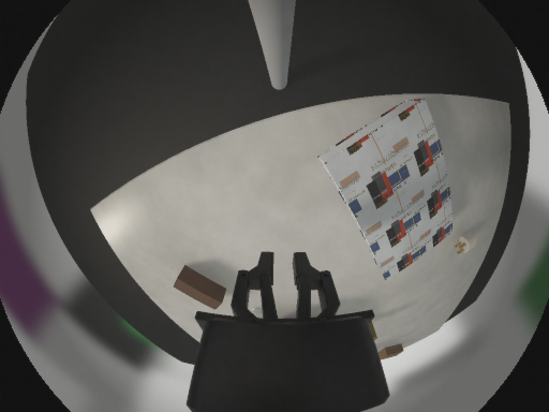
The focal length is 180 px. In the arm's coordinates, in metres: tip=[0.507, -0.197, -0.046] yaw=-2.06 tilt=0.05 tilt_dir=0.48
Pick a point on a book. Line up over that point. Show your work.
Book: at (395, 185)
Going straight down, the gripper lands at: (283, 225)
Error right in the image ~ 0.096 m
Error up in the image ~ 0.064 m
Image right, in the arm's axes = (cos(yaw), sin(yaw)) = (cos(-2.06), sin(-2.06)) = (-0.470, -0.883)
Image up, in the arm's axes = (-sin(yaw), cos(yaw)) = (0.883, -0.470)
Move = error right * image right + error up * image up = 0.096 * (-0.470, -0.883) + 0.064 * (0.883, -0.470) = (0.011, -0.115) m
Goal = tip + move = (0.507, -0.197) + (0.011, -0.115) = (0.518, -0.312) m
Length of the move = sqrt(0.011**2 + (-0.115)**2) = 0.116 m
Lined up to begin with (within 0.02 m)? 0.116 >= 0.02, so no
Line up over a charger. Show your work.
Charger: at (466, 241)
Going straight down, the gripper lands at: (283, 225)
Error right in the image ~ 0.313 m
Error up in the image ~ -0.017 m
Image right, in the arm's axes = (cos(yaw), sin(yaw)) = (cos(-2.06), sin(-2.06)) = (-0.470, -0.883)
Image up, in the arm's axes = (-sin(yaw), cos(yaw)) = (0.883, -0.470)
Move = error right * image right + error up * image up = 0.313 * (-0.470, -0.883) + (-0.017) * (0.883, -0.470) = (-0.162, -0.268) m
Goal = tip + move = (0.507, -0.197) + (-0.162, -0.268) = (0.345, -0.465) m
Length of the move = sqrt((-0.162)**2 + (-0.268)**2) = 0.313 m
Lined up to begin with (within 0.02 m)? 0.313 >= 0.02, so no
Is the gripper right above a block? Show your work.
Block: at (199, 288)
Going straight down, the gripper lands at: (283, 225)
Error right in the image ~ -0.107 m
Error up in the image ~ -0.094 m
Image right, in the arm's axes = (cos(yaw), sin(yaw)) = (cos(-2.06), sin(-2.06)) = (-0.470, -0.883)
Image up, in the arm's axes = (-sin(yaw), cos(yaw)) = (0.883, -0.470)
Move = error right * image right + error up * image up = -0.107 * (-0.470, -0.883) + (-0.094) * (0.883, -0.470) = (-0.033, 0.139) m
Goal = tip + move = (0.507, -0.197) + (-0.033, 0.139) = (0.474, -0.058) m
Length of the move = sqrt((-0.033)**2 + 0.139**2) = 0.143 m
Lined up (within 0.02 m)? 0.143 >= 0.02, so no
